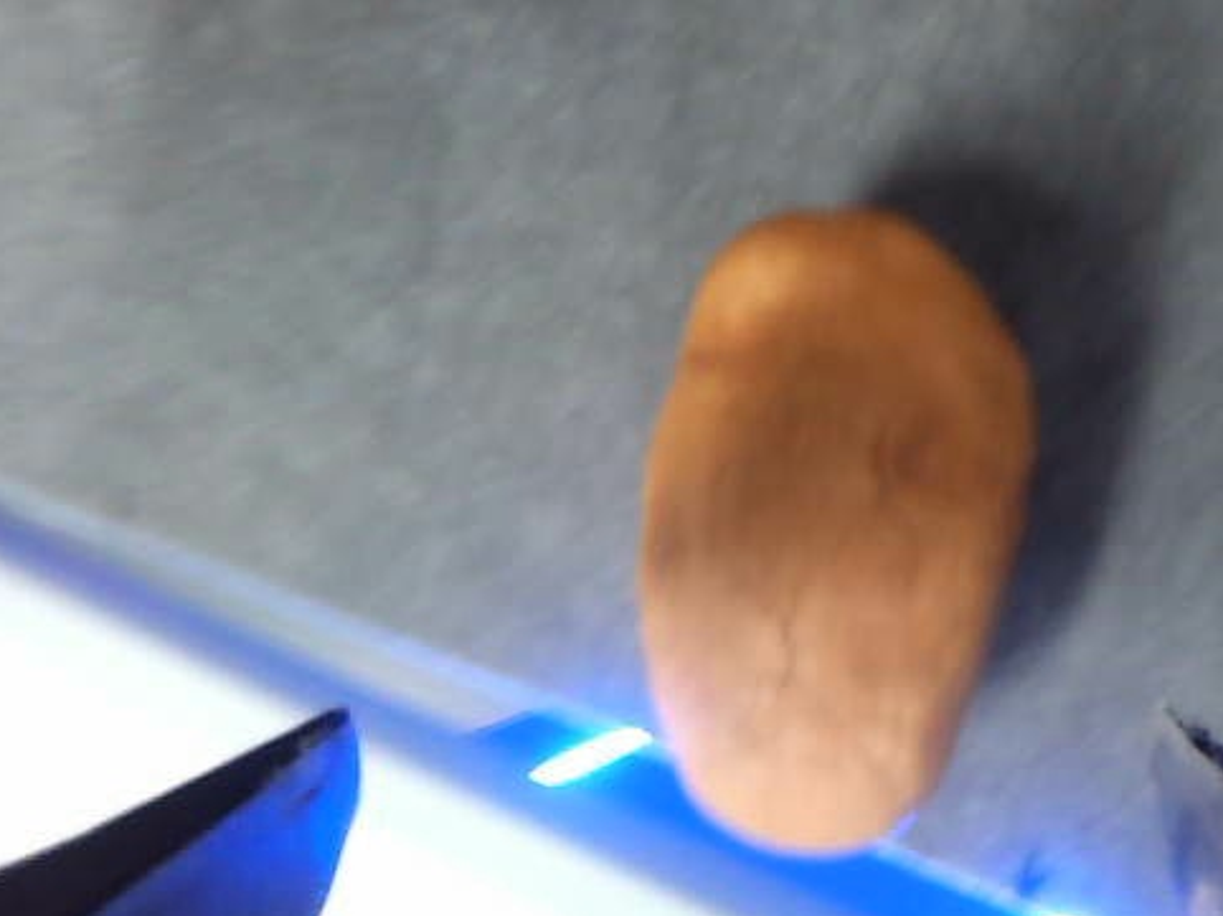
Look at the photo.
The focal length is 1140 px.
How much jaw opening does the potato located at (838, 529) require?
2.2 inches
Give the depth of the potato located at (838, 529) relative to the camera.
6.1 inches
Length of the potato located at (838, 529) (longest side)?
3.6 inches
